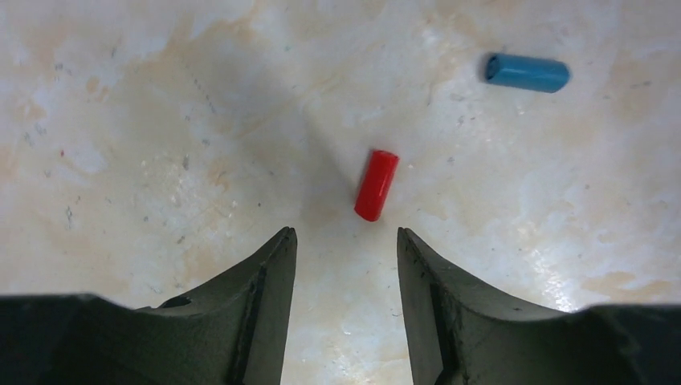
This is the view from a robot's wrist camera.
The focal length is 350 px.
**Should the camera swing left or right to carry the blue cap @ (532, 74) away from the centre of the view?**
Left

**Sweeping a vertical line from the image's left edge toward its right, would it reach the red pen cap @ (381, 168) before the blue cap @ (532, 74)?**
Yes

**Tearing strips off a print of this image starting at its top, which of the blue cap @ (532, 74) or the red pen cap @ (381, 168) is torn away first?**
The blue cap

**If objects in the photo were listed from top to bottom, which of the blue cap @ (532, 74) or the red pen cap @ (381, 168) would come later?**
The red pen cap

